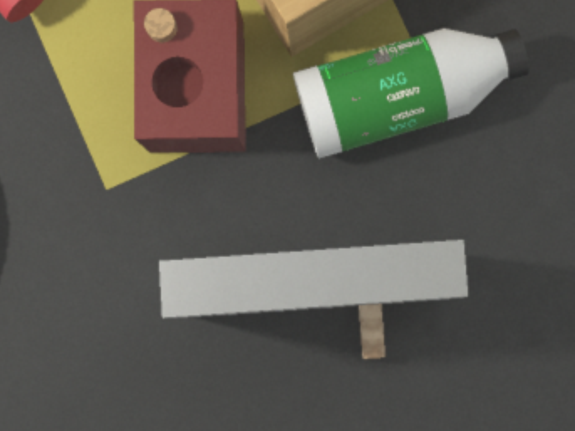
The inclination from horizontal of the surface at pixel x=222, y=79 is 0 deg.
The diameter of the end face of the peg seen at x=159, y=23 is 0.7 inches.
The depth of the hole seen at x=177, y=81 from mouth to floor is 0.8 inches.
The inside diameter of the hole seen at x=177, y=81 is 1.2 inches.
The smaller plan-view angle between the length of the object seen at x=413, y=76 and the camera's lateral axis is 17 deg.
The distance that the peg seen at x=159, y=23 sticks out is 0.5 inches.
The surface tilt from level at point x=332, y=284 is 0 deg.
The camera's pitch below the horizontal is 85 deg.
